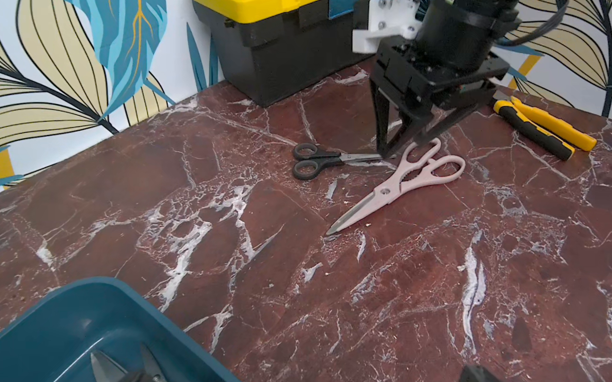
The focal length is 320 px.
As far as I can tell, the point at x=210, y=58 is 622 mm from the camera.
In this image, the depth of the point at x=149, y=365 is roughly 264 mm.
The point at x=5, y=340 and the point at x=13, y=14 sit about 387 mm from each other.
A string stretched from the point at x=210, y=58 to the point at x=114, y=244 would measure 397 mm.
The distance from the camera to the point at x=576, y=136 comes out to 414 mm.
